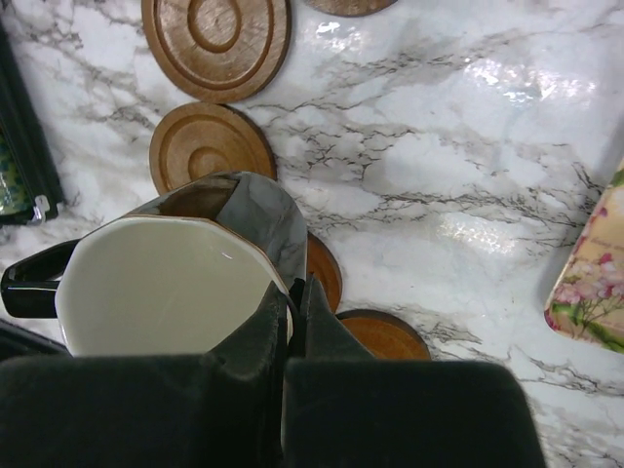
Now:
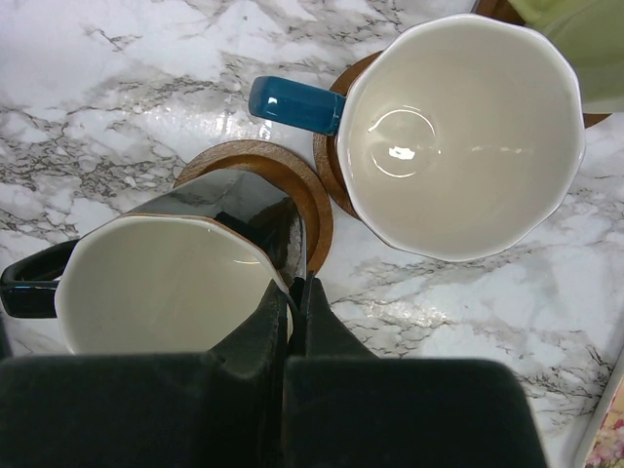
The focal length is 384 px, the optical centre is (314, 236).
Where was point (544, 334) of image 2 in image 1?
[521, 148]
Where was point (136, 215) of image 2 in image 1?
moved
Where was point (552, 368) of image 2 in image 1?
[529, 188]
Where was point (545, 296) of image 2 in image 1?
[524, 100]
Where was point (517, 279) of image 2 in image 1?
[490, 78]
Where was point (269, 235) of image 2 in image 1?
moved
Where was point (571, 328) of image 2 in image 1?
[555, 140]
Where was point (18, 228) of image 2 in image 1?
[39, 41]
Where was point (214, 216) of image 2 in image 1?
moved
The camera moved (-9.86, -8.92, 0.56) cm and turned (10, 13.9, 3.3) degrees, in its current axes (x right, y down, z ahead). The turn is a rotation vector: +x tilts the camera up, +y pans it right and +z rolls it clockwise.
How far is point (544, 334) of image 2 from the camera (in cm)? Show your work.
Match in image 1: (521, 148)
Lens distortion: small
Corrected for the turn = (521, 148) rotated by (-10, -13.9, -3.3) degrees = (406, 214)
Shift in x = 406 − 544 = -138 px
Pixels from centre = 406 − 314 = 92 px
Depth = (focal length × move right − pixels from centre × move ahead) / shift = (384 × (-9.86) − 92 × 0.56) / (-138) = (-3786.24 − 51.52) / (-138) = -3837.76 / (-138) = 27.8 cm
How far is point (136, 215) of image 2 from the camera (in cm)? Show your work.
Match in image 1: it moved, so can't triangulate
Depth ≈ 11.7 cm
